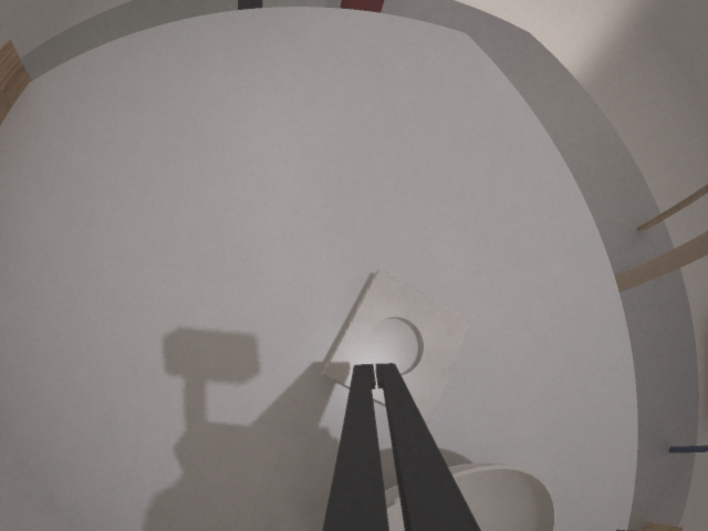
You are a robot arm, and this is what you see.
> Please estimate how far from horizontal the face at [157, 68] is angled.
Around 0°.
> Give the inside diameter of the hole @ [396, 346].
Around 38 mm.
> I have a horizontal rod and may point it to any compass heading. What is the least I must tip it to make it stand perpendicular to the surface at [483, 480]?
Around 41°.
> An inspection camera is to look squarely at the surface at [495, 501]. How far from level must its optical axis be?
Around 45°.
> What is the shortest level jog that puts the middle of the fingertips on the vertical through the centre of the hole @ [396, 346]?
Around 29 mm.
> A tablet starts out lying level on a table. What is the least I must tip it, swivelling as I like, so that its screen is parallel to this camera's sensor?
Around 23°.
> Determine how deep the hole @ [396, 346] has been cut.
Around 6 mm.
